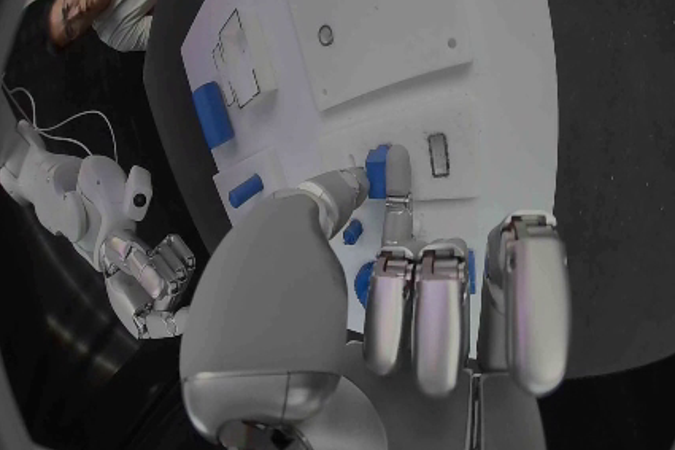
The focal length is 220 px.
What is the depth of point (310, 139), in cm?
18.2
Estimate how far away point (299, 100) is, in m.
0.170
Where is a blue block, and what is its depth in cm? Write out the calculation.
Pixel: (210, 104)
Edges: (203, 86), (222, 142)
Size in pixels = √((222 − 203)² + (142 − 86)²) = 59 px
Actual size ≈ 5.7 cm
Depth = focal length × actual size / size in pixels = 220 × 5.7 / 59 = 21.3 cm
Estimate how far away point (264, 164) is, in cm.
20.7
